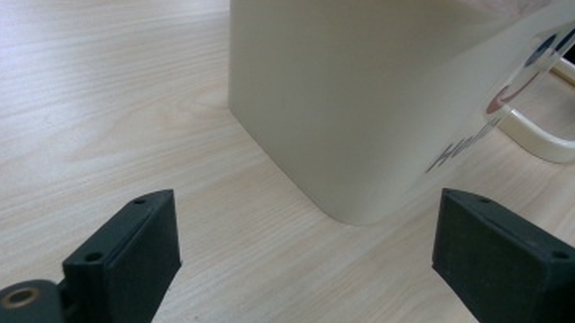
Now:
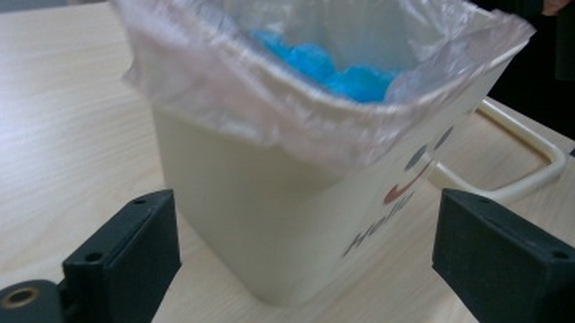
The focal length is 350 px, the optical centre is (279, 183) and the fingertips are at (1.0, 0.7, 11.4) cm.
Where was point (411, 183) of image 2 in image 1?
[513, 97]
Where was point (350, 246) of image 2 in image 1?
[436, 161]
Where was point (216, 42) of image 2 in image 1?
out of view
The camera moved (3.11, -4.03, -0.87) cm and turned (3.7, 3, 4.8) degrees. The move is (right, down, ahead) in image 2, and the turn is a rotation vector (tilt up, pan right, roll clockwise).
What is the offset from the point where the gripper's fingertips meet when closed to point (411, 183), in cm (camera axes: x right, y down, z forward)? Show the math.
Same point in image 1: (513, 97)
Lens distortion: small
Without the rotation = (513, 97) rotated by (-3.7, -3, -4.8) degrees = (478, 105)
Shift in y = 105 - 183 = -78 px
Pixels from centre = 105 - 183 = -78 px
Depth = (focal length × move down - pixels from centre × move ahead) / shift = (350 × (-4.03) - (-78) × (-0.87)) / (-78) = (-1410.5 - 67.86) / (-78) = -1478.36 / (-78) = 19.0 cm
Right of the camera = (x - centre x) × depth / focal length = (411 - 279) × 19.0 / 350 = 7.2 cm
Down from the camera = (y - centre y) × depth / focal length = (183 - 183) × 19.0 / 350 = 0.0 cm
Offset = (right, down, depth) - fingertips = (7.2, 0.0, 19.0) - (1.0, 0.7, 11.4) = (6.2, -0.7, 7.6) cm
Between the fingers? no
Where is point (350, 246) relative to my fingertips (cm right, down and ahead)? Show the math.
Same point in image 1: (436, 161)
Lens distortion: small
Without the rotation = (436, 161) rotated by (-3.7, -3, -4.8) degrees = (413, 172)
Shift in y = 172 - 246 = -74 px
Pixels from centre = 172 - 183 = -11 px
Depth = (focal length × move down - pixels from centre × move ahead) / shift = (350 × (-4.03) - (-11) × (-0.87)) / (-74) = (-1410.5 - 9.57) / (-74) = -1420.07 / (-74) = 19.2 cm
Right of the camera = (x - centre x) × depth / focal length = (350 - 279) × 19.2 / 350 = 3.9 cm
Down from the camera = (y - centre y) × depth / focal length = (246 - 183) × 19.2 / 350 = 3.5 cm
Offset = (right, down, depth) - fingertips = (3.9, 3.5, 19.2) - (1.0, 0.7, 11.4) = (2.9, 2.8, 7.8) cm
Between the fingers? no
